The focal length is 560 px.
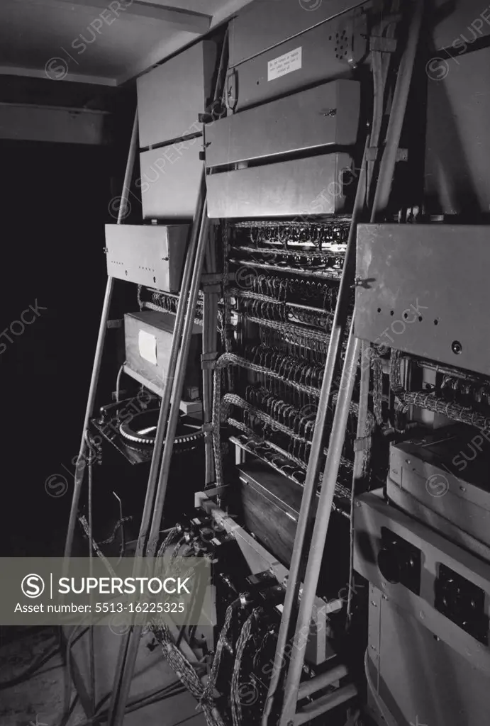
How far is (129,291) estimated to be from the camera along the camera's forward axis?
3.52m

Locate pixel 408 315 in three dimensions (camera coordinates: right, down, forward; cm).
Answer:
(33, -9, 113)

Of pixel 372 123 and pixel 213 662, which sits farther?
pixel 213 662

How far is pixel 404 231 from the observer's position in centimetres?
111

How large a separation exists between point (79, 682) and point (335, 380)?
194cm

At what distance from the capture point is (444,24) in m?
1.24

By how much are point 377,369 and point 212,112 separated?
3.84 ft

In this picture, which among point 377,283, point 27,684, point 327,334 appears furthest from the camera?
point 27,684

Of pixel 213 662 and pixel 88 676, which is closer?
pixel 213 662

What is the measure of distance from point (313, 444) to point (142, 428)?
4.71ft

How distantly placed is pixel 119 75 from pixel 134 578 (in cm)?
242

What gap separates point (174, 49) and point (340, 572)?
2.12 meters

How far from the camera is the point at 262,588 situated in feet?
6.38

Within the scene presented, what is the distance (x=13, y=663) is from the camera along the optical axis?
2760 mm

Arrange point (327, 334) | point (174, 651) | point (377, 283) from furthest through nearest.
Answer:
1. point (174, 651)
2. point (327, 334)
3. point (377, 283)

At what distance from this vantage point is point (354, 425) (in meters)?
1.83

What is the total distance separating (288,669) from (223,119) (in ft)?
5.40

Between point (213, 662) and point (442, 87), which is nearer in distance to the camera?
point (442, 87)

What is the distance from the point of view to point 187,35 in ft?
7.18

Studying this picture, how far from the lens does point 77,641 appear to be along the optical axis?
2.94 metres

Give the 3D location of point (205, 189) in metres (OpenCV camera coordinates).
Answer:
(-0.15, -0.65, 2.12)

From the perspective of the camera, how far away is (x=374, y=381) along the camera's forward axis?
1591 mm

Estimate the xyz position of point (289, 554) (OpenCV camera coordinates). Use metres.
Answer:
(0.17, 0.72, 2.12)
